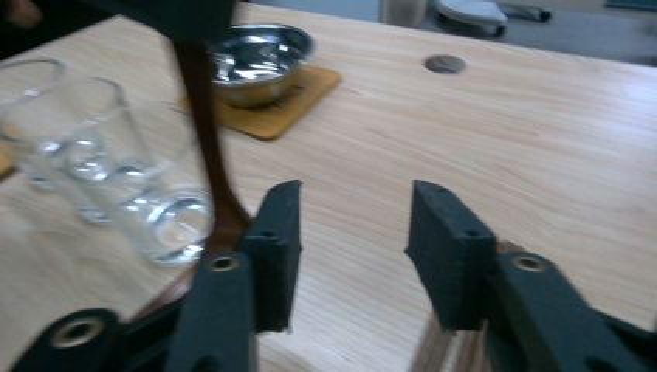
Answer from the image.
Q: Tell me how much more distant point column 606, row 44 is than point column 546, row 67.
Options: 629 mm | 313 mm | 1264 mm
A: 1264 mm
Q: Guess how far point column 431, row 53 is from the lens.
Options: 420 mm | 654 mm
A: 420 mm
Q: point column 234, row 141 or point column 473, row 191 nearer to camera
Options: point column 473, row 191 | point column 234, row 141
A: point column 473, row 191
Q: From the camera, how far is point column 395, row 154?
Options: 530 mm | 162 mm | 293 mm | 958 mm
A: 293 mm
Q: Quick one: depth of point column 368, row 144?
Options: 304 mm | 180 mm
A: 304 mm
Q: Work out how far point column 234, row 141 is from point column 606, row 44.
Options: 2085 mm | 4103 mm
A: 2085 mm
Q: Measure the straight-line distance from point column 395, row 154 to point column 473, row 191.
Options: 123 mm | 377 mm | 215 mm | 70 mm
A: 70 mm
